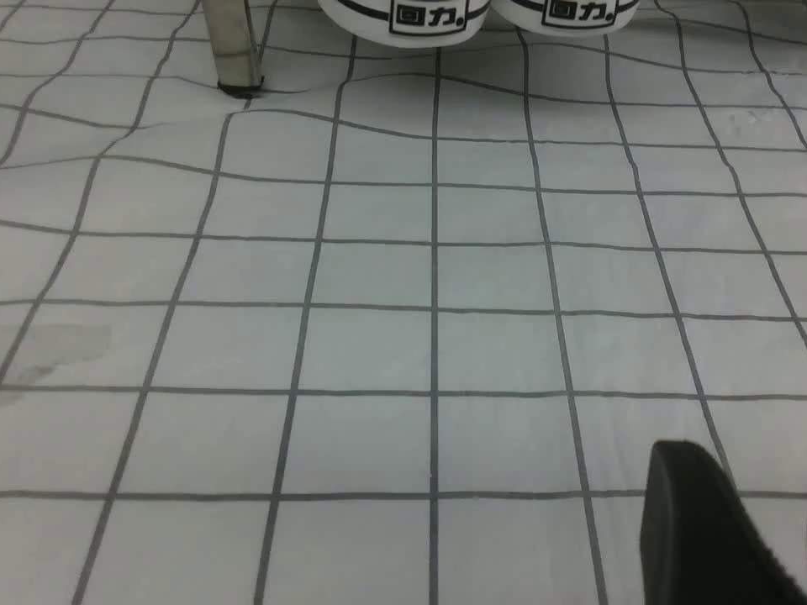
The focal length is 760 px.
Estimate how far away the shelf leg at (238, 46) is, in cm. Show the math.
Physical size ≈ 2.1 cm
Edge pixels: (212, 51), (255, 43)
Apparent size = √((255 - 212)² + (51 - 43)²) = 44 px
Distance = focal length × physical size / apparent size = 760 × 2.1 / 44 = 36.3 cm
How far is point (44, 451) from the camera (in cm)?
23.7
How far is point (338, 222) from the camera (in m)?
0.321
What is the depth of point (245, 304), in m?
0.285
